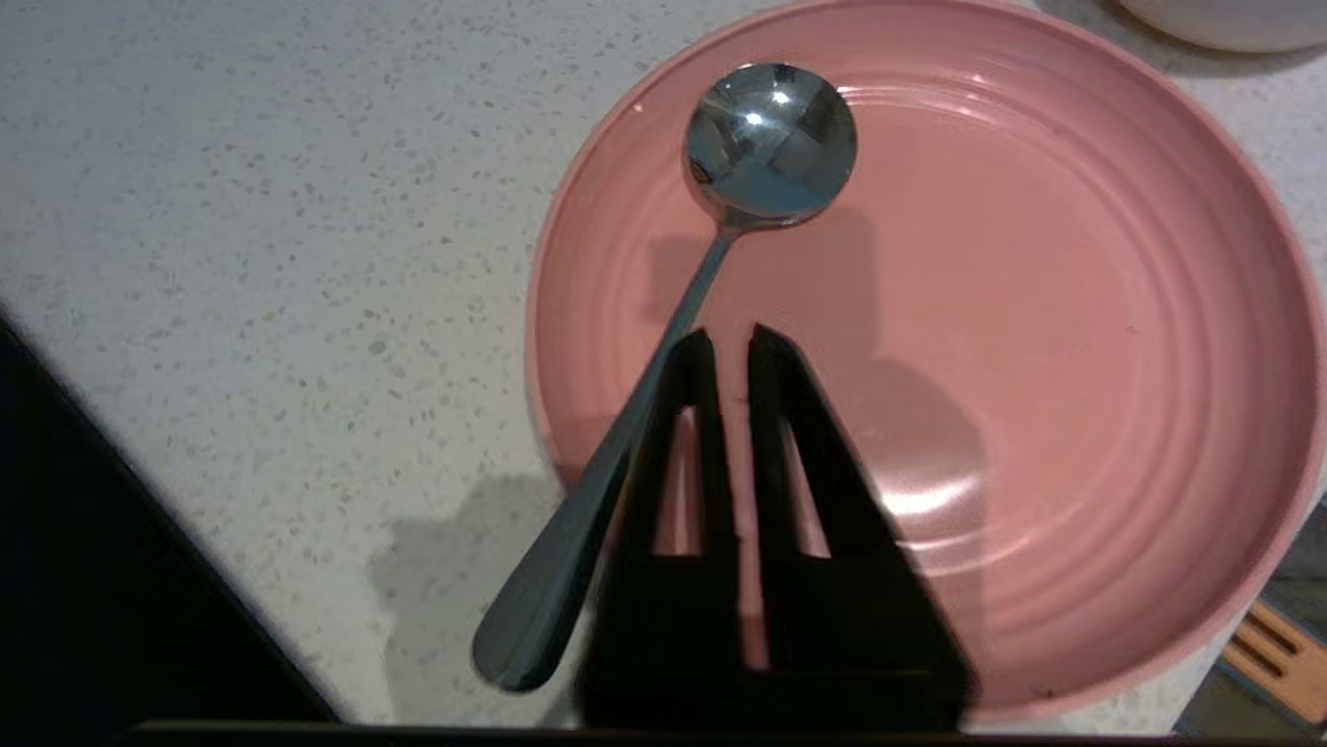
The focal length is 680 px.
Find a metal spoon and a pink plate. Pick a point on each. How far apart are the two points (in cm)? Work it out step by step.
Metal spoon: at (771, 133), depth: about 18.2 cm
Pink plate: at (1039, 297), depth: about 18.7 cm
Difference across the image: about 8.7 cm
Depth difference = 18.7 - 18.2 = 0.5 cm
Straight-line distance = sqrt(difference across the image^2 + depth difference^2) = sqrt(8.7^2 + 0.5^2) = 8.7 cm
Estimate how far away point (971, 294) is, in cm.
18.9
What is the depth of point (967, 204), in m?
0.19
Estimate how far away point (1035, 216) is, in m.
0.19
